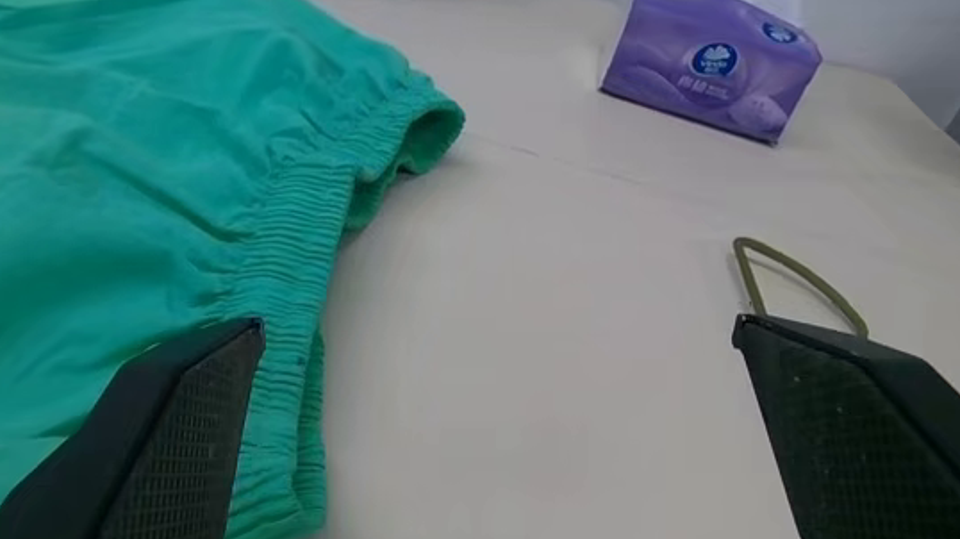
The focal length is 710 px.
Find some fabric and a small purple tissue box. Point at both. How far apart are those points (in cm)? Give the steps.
Fabric: at (129, 143), depth ≈ 21.8 cm
Small purple tissue box: at (705, 58), depth ≈ 45.8 cm
Offset across the image ≈ 28.9 cm
Depth offset = 45.8 − 21.8 = 24.0 cm
Total distance = √(offset across the image² + depth offset²) = √(28.9² + 24.0²) = 37.6 cm
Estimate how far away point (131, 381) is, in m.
0.075
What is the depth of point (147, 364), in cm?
7.8
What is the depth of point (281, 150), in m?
0.245
